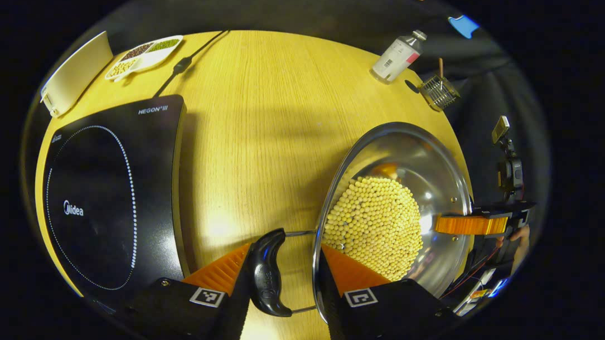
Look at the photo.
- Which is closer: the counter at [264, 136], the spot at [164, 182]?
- the spot at [164, 182]
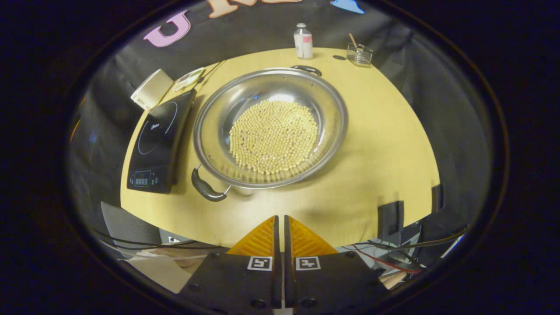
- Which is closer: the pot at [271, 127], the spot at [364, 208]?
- the spot at [364, 208]
